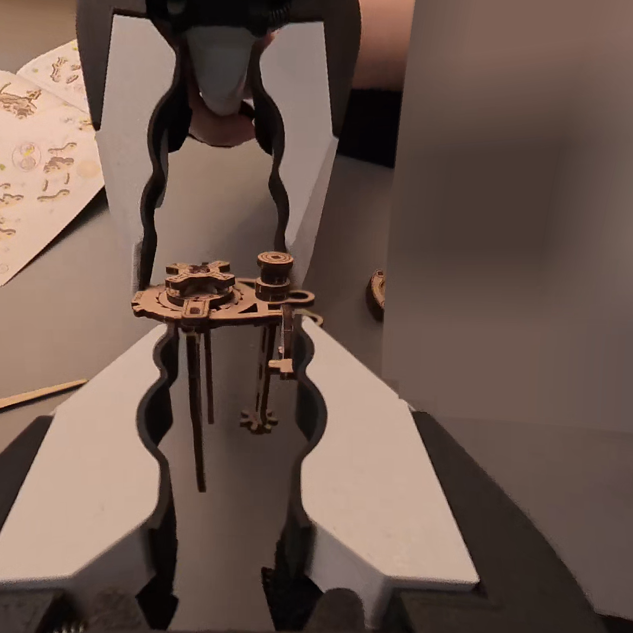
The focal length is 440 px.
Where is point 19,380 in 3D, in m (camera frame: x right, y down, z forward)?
(-0.158, 0.034, 0.204)

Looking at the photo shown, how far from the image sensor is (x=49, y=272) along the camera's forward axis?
0.24 metres

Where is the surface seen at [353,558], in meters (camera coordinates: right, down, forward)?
(0.005, 0.037, 0.064)

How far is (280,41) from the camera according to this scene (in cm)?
17.1

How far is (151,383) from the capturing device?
3.79 inches

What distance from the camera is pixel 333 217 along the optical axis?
0.33 metres

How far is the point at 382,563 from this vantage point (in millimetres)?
64

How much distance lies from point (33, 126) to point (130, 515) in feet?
1.07

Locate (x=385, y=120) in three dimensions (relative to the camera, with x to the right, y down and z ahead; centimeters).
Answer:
(4.7, -14.7, 37.0)

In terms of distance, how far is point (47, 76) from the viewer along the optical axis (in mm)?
334

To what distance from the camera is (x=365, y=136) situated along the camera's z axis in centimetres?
36.3

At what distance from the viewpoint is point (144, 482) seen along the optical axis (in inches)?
2.78

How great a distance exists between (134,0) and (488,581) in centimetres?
20.1

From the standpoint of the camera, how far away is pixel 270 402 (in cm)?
23.7

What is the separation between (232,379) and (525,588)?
190 millimetres
